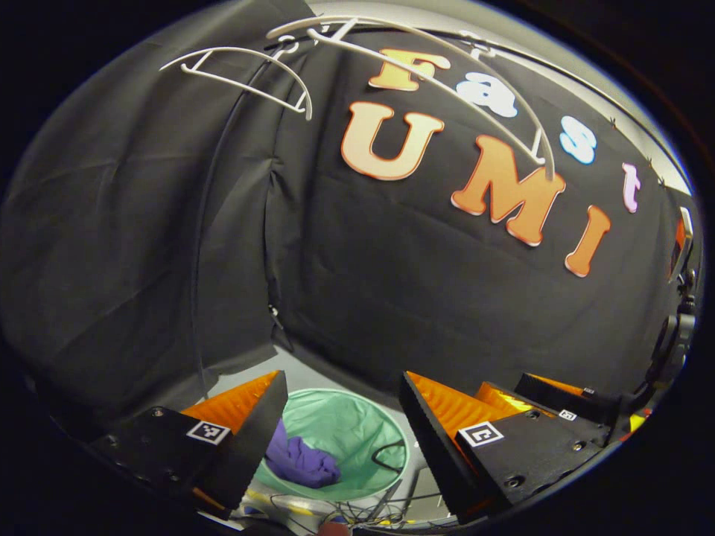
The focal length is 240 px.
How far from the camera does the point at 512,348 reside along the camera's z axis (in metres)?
0.622

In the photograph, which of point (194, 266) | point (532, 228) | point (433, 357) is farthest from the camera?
point (433, 357)

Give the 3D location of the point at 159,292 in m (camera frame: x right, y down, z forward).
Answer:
(-0.526, 0.071, 0.467)

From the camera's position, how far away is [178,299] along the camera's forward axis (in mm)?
545

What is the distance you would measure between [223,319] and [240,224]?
1.234 ft

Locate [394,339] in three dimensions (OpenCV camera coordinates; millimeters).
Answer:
(126, 273, 759)

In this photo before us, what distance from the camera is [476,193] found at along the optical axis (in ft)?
1.903

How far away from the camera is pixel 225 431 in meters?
0.058

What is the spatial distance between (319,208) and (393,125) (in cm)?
40.1

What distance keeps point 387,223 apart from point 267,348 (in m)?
0.741

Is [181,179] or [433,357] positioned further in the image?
[433,357]

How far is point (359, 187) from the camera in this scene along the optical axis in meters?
0.695

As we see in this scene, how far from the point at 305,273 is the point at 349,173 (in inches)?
16.41

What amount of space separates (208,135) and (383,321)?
32.59 inches

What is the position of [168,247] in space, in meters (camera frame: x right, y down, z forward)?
(-0.483, -0.063, 0.468)

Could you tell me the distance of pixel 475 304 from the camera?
642 millimetres

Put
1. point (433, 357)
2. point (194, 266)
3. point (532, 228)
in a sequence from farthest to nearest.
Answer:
point (433, 357)
point (532, 228)
point (194, 266)

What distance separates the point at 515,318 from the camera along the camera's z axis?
1.994ft

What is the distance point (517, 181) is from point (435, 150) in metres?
0.263

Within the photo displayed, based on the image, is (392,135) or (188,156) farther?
(392,135)

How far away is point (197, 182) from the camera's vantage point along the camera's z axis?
48.9 cm

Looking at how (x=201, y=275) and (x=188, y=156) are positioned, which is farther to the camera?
(x=201, y=275)

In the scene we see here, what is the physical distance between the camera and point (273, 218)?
782mm
